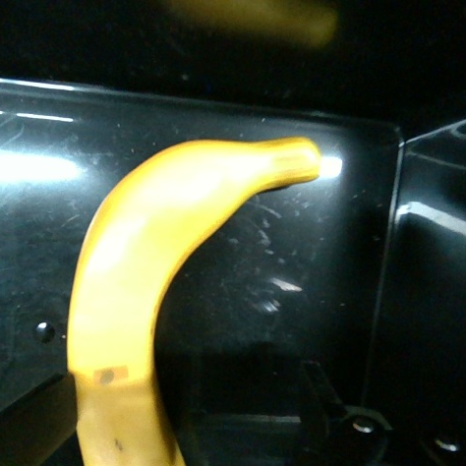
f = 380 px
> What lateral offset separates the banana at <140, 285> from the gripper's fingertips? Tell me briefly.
Maybe 0.6 inches left.
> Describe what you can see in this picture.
A curved yellow banana lies on a shiny black surface with bright light reflections and a few round, screw-like details.
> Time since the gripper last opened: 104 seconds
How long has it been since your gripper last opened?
104 seconds
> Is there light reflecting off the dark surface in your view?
Yes, bright reflections show on the dark surface.
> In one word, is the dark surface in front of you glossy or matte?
Glossy
